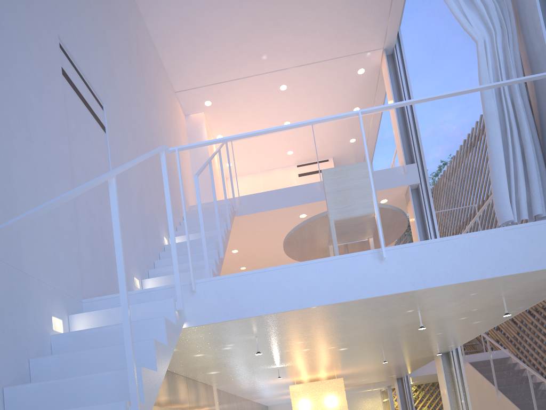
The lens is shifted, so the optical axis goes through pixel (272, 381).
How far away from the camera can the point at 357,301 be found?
1.52m

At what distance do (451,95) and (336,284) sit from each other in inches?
29.9

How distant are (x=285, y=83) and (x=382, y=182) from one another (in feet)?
4.21

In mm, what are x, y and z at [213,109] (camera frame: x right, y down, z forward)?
(-538, -2436, 3936)

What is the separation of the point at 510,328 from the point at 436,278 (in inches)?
167

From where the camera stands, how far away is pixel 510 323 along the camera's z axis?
16.6 feet

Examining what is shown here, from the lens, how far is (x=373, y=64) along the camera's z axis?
12.1ft

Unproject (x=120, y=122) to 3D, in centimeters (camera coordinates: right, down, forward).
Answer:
(-79, -133, 226)

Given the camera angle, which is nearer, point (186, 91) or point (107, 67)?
point (107, 67)

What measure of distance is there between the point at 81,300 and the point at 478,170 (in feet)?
18.1

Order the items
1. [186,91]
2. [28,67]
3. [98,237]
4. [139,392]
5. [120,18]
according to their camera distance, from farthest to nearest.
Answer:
[186,91]
[120,18]
[98,237]
[28,67]
[139,392]

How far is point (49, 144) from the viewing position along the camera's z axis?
152cm

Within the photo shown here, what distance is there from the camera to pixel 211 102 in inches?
152

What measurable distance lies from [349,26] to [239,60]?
868 millimetres

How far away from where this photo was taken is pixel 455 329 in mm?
2341

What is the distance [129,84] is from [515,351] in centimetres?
462

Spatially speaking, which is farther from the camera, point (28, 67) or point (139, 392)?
point (28, 67)

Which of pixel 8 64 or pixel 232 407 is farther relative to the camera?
pixel 232 407

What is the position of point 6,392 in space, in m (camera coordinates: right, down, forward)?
(-0.67, 0.03, 1.11)

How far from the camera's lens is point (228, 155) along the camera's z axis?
3.48 metres

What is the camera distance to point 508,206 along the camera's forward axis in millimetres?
1558

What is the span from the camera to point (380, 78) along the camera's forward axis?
385cm

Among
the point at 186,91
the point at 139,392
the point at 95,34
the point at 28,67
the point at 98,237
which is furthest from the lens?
the point at 186,91
